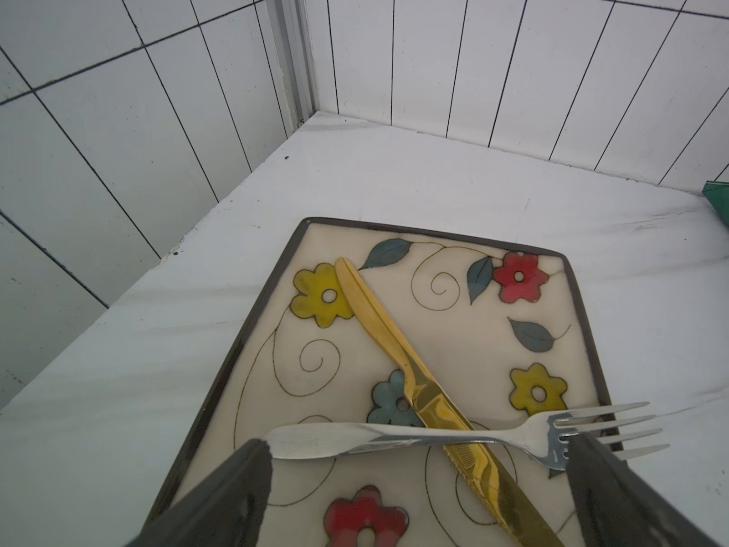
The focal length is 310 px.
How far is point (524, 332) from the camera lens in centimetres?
20.4

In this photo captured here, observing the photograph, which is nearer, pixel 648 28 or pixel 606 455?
pixel 606 455

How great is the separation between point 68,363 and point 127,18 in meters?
0.245

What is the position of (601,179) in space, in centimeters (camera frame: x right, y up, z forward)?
(27.1, 10.0, 31.8)

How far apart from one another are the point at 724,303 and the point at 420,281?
0.250 metres

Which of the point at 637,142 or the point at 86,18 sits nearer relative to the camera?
the point at 86,18

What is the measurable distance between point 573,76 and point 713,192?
0.657ft

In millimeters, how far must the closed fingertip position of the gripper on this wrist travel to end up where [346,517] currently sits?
74

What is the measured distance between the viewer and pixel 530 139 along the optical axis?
367 millimetres

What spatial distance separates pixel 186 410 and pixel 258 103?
34.4cm

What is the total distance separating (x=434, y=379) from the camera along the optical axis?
18.2cm

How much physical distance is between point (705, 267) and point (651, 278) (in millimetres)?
62

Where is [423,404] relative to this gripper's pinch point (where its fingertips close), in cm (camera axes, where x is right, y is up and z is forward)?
(2.3, -2.0, 7.8)

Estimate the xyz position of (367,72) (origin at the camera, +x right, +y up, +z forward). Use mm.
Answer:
(6, 245, 401)

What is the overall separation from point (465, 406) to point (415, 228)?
0.472ft

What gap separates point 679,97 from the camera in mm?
281

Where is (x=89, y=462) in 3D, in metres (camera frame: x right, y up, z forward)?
(-0.134, -0.088, 0.169)

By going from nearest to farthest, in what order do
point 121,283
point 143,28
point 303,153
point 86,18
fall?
point 86,18, point 143,28, point 121,283, point 303,153

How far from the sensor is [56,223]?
26.5 cm

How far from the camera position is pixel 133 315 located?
8.90 inches

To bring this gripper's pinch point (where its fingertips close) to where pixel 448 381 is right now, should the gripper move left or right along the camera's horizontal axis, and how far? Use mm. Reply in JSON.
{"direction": "right", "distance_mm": 41}

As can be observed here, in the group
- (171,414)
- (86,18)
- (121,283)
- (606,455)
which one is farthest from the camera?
(121,283)

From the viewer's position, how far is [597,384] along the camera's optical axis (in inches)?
7.10

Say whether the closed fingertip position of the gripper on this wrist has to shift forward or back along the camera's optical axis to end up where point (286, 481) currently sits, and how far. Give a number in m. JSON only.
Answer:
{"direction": "forward", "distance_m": 0.058}

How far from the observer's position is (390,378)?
0.610 feet

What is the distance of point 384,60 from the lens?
0.383 metres

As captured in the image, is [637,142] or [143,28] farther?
[637,142]
